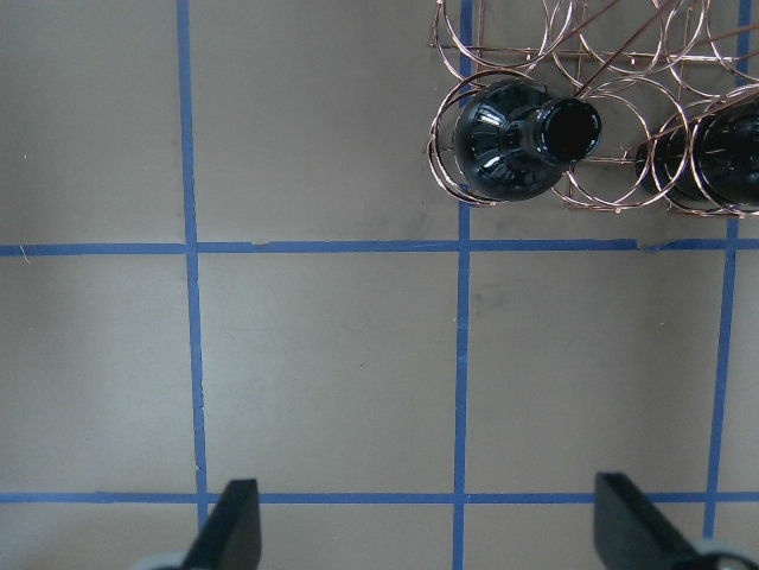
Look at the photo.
in-plane offset from the tool axis to the bottle at (520, 135):
6 cm right and 12 cm up.
remaining TCP advance to the bottle at (520, 135):
13 cm.
